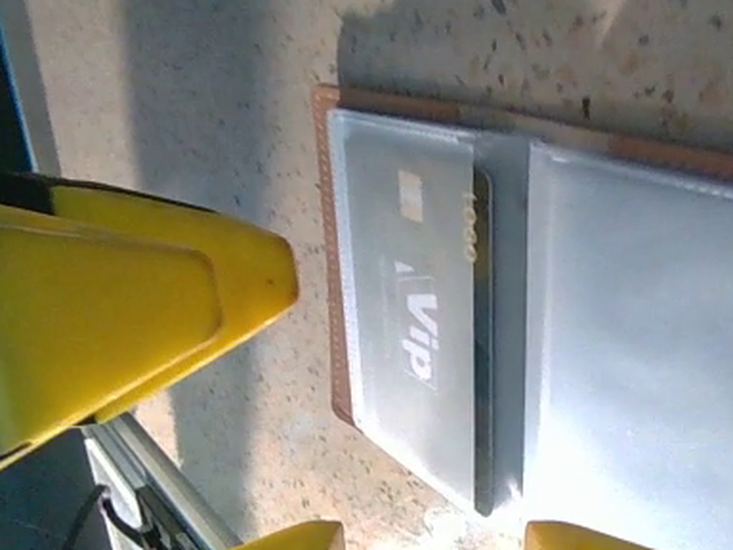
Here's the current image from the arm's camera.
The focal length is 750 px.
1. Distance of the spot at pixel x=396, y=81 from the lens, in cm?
Close to 18.3 cm.
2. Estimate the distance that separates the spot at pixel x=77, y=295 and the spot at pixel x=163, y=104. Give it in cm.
Somewhere around 22.2 cm.
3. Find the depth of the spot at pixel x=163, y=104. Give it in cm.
The depth is 32.1 cm.
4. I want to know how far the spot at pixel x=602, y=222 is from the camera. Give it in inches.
Looks like 5.0 in.
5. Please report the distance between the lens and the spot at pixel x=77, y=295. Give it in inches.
Somewhere near 4.6 in.
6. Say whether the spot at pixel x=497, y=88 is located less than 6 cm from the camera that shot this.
no
